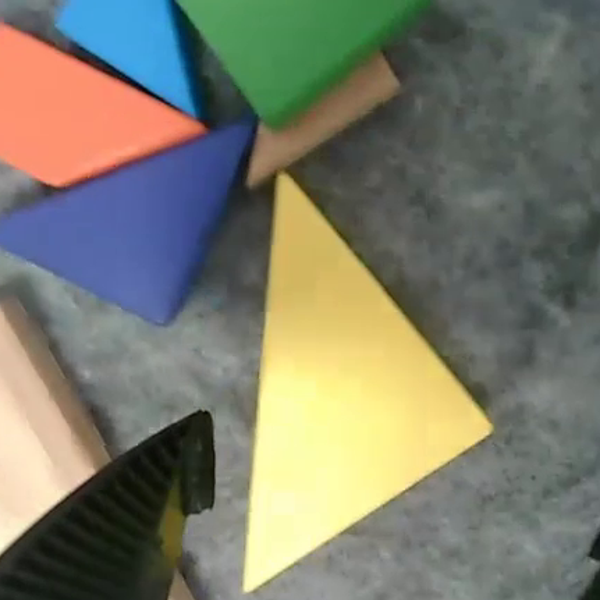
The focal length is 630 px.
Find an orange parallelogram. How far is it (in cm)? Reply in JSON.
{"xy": [34, 105], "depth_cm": 12.9}
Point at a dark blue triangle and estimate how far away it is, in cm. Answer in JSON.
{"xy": [139, 224], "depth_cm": 13.1}
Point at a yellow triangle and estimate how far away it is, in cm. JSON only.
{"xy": [340, 391], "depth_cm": 13.0}
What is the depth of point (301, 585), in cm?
15.5
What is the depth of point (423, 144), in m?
0.126
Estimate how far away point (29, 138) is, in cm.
13.1
